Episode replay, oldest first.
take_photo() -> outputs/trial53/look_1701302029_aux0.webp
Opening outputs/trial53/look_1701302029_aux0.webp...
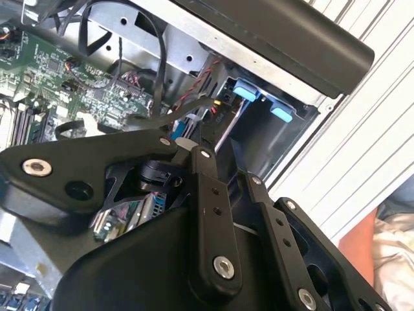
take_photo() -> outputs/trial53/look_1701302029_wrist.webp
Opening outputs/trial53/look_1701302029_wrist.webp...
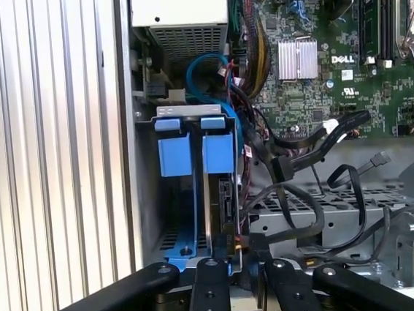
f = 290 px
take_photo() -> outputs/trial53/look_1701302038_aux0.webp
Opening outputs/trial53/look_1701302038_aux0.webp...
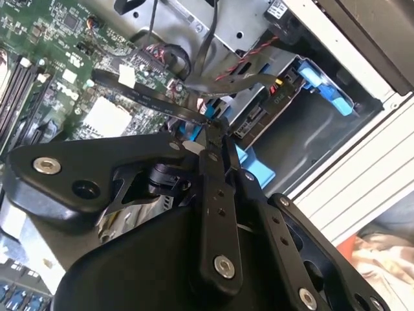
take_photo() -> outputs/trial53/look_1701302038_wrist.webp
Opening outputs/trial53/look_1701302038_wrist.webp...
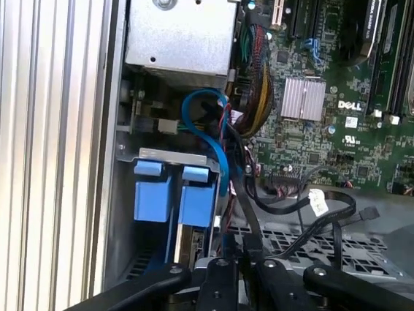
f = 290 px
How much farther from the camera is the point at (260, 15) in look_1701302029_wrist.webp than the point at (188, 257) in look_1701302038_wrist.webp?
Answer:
122 mm.
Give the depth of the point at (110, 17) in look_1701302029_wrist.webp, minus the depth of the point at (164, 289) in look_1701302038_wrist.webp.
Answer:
245 mm.
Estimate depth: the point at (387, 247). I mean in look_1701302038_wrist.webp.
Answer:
About 294 mm.
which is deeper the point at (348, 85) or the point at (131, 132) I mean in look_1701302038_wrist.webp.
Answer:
The point at (348, 85).
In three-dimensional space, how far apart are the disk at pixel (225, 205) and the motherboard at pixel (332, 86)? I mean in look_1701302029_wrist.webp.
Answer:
About 205 mm.
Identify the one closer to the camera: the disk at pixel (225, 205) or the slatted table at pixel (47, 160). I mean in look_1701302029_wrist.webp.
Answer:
The disk.
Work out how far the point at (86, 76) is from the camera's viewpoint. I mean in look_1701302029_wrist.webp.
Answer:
About 350 mm.
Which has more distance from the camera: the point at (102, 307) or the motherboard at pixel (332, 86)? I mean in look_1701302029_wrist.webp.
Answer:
The motherboard at pixel (332, 86).
